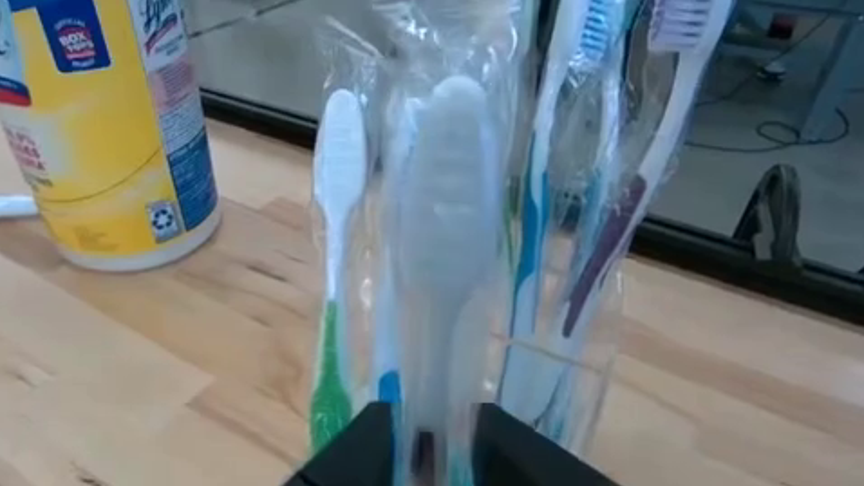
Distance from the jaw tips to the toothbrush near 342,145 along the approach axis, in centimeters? 5.7 centimeters
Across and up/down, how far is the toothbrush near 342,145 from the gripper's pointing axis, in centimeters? 1.9 centimeters left, then 4.6 centimeters up
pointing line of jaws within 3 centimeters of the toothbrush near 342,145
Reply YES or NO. NO
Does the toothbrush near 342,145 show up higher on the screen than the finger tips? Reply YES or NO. YES
